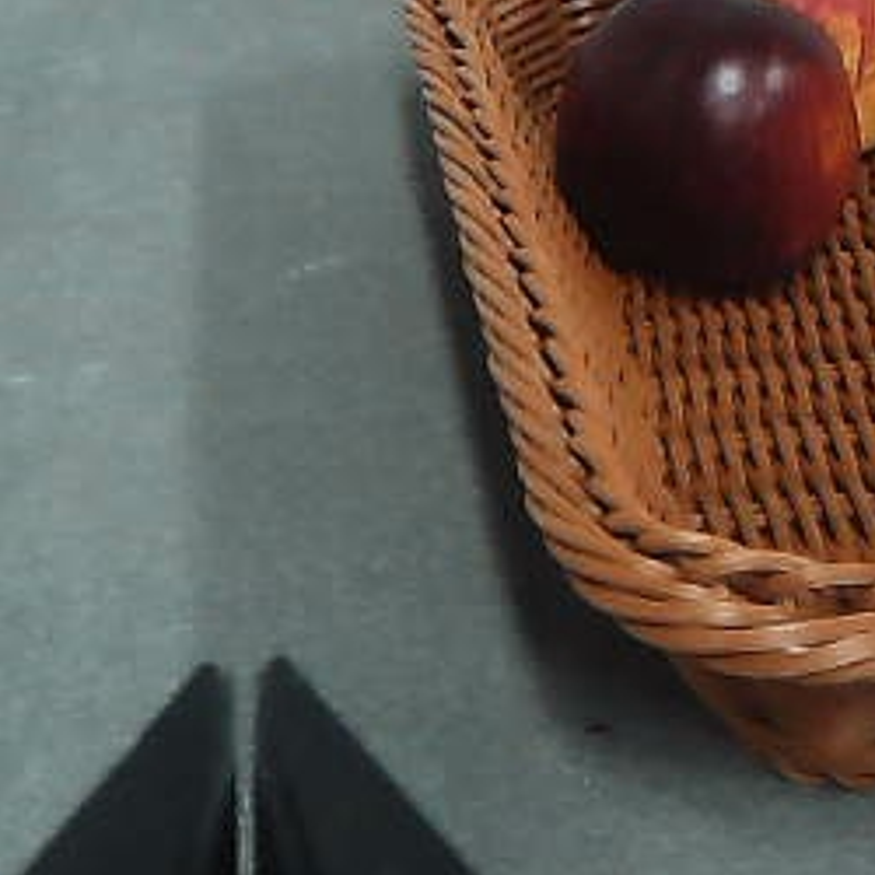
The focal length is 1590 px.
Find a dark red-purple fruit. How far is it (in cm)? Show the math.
Location: (705, 124)
Opposite edges: (563, 101), (854, 164)
Size in pixels = √((854 − 563)² + (164 − 101)²) = 298 px
Actual size ≈ 6.2 cm
Depth = focal length × actual size ÷ size in pixels = 1590 × 6.2 ÷ 298 = 33.1 cm
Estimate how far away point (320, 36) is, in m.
0.53
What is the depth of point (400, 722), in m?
0.27
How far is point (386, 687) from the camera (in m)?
0.28
